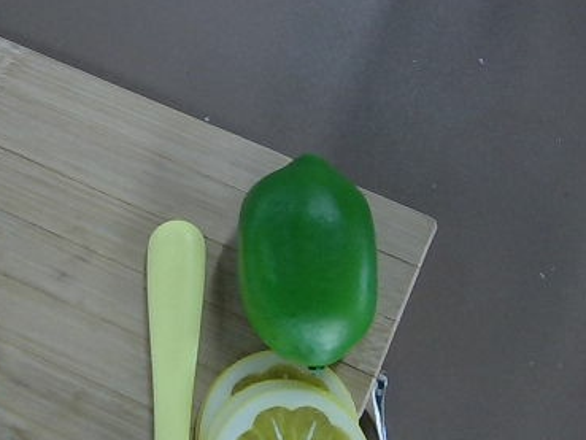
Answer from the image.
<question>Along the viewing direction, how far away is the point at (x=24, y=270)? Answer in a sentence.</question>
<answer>From where the picture was taken, the point at (x=24, y=270) is about 0.277 m away.</answer>
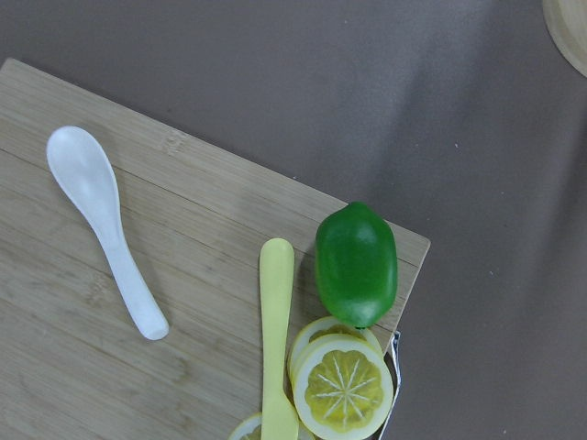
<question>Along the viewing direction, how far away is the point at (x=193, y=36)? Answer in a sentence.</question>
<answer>From where the picture was taken, the point at (x=193, y=36) is about 0.322 m away.</answer>
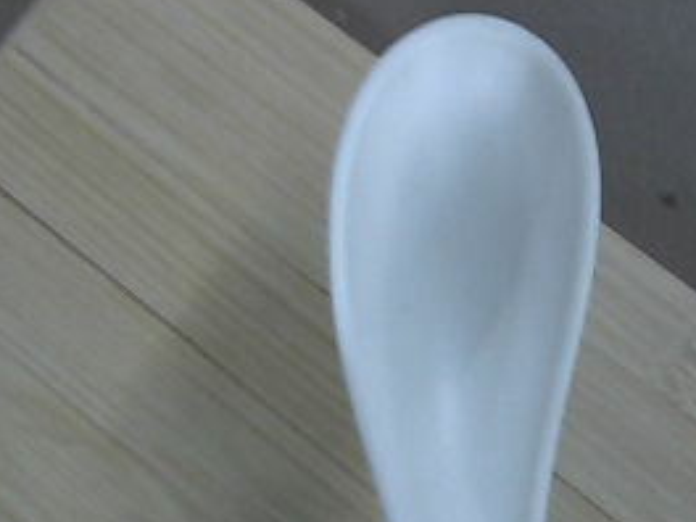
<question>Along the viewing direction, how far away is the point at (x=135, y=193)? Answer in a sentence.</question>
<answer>From where the picture was taken, the point at (x=135, y=193) is about 0.241 m away.</answer>
